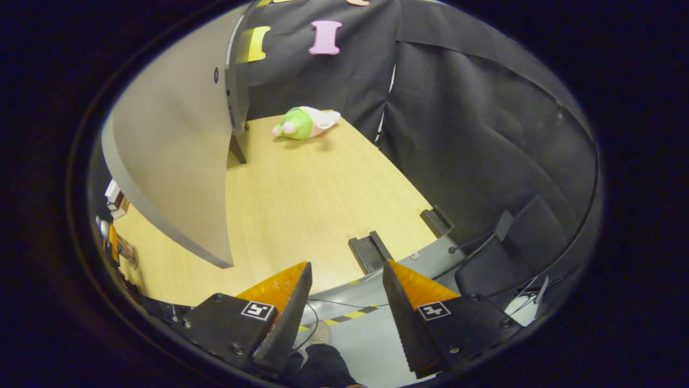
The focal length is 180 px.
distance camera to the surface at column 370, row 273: 0.266 m
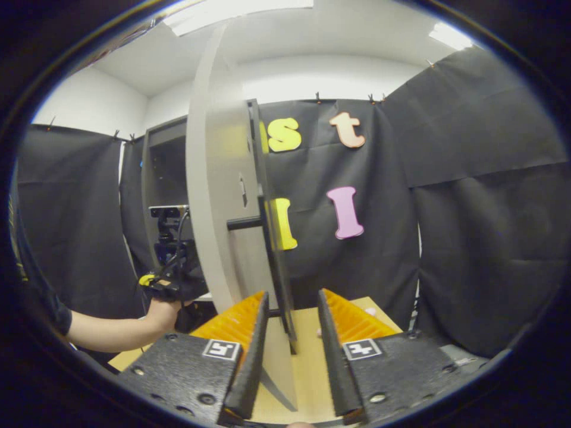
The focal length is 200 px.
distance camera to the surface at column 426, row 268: 0.875 m
